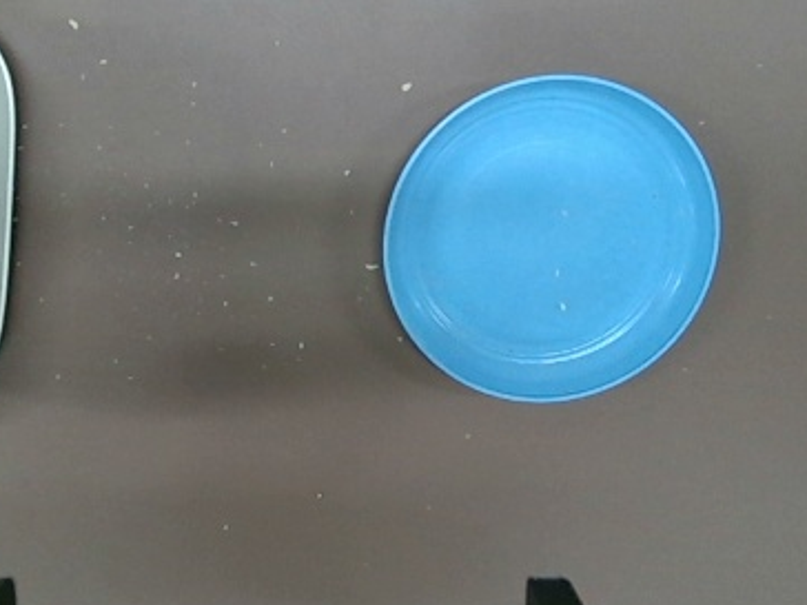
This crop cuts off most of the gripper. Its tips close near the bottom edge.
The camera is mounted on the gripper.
Vertically, in the tool's frame, how far is it from the tool tip's line to the blue plate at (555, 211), in centimeters? Just the number. Count down as positive.
Answer: -6.7
What side-to-side motion aligns the claw with the blue plate, in centimeters? Just the number. Count left as positive.
Answer: -14.6
Forward gap along the gripper's axis between gripper tips and the blue plate, in centimeters? Just the number.
Answer: 36.2
